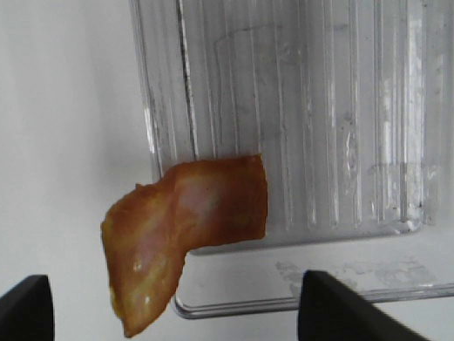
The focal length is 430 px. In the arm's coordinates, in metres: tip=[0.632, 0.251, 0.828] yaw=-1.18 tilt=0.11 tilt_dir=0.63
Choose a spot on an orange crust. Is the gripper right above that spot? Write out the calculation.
Orange crust: pixel (207, 202)
Going straight down, the gripper lands at: (175, 249)
Gap right in the image ≈ 0.015 m
Gap up in the image ≈ 0.003 m
Image right, in the arm's axes = (cos(yaw), sin(yaw)) = (cos(-1.18), sin(-1.18)) = (0.381, -0.925)
Image up, in the arm's axes = (-sin(yaw), cos(yaw)) = (0.925, 0.381)
Move = gap right × image right + gap up × image up = 0.015 × (0.381, -0.925) + 0.003 × (0.925, 0.381) = (0.008, -0.013) m
Target = tip + move = (0.632, 0.251) + (0.008, -0.013) = (0.640, 0.238) m
Length of the move = √(0.008² + (-0.013)²) = 0.015 m
Lined up (within 0.02 m)? 0.015 < 0.02, so yes
